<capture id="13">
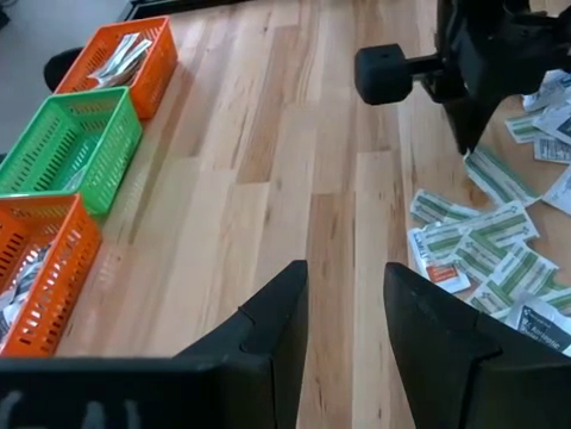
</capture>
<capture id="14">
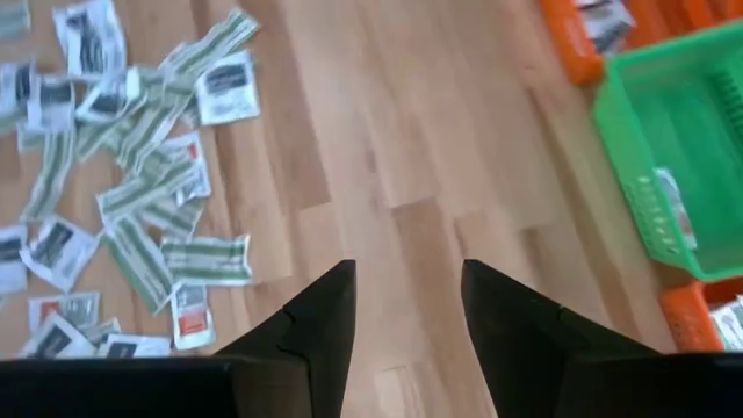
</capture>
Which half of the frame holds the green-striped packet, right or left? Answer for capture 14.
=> Left
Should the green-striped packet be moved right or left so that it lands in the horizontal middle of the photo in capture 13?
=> Left
